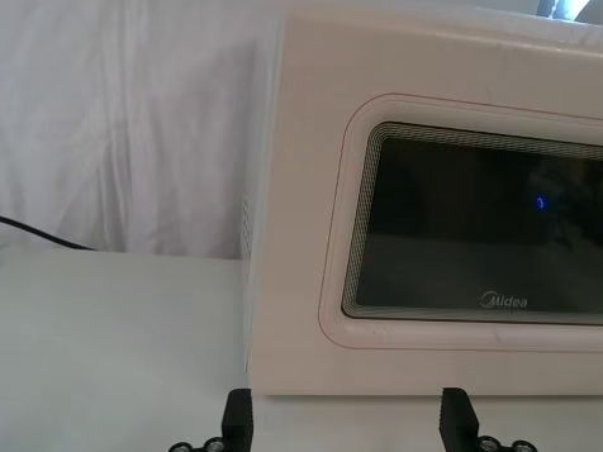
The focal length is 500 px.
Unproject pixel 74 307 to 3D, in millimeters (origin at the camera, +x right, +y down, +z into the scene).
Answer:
(-191, 69, 427)

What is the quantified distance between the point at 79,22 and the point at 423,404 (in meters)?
0.50

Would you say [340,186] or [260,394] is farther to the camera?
[260,394]

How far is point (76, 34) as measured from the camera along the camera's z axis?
0.54 meters

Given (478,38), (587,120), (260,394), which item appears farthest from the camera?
(260,394)

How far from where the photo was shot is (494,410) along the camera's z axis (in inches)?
13.76

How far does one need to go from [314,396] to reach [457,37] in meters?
0.24

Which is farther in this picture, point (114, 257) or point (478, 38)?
point (114, 257)

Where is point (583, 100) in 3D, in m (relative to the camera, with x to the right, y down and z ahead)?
(0.160, -0.071, 0.278)

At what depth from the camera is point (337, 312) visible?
310 millimetres

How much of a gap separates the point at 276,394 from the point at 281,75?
198 mm

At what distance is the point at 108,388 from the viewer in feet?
1.10

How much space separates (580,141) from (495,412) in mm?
193

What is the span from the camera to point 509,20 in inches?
22.94

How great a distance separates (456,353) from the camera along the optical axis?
332 mm

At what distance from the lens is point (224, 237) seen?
62.2 cm

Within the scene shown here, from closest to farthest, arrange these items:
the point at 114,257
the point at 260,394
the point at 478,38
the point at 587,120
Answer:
1. the point at 478,38
2. the point at 587,120
3. the point at 260,394
4. the point at 114,257

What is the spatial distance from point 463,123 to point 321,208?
9.1 cm

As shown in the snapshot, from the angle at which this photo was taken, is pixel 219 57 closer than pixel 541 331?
No

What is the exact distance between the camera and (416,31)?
25.2 centimetres

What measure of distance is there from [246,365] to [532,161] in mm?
218

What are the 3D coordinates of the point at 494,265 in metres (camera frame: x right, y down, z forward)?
(0.124, 0.025, 0.319)

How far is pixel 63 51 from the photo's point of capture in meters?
0.54
